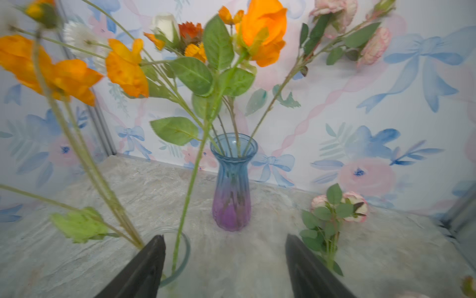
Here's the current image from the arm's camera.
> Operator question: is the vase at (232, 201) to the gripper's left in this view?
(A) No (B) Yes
A
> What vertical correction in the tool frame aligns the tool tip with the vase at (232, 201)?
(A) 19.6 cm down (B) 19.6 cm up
A
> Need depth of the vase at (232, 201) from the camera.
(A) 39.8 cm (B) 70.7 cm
A
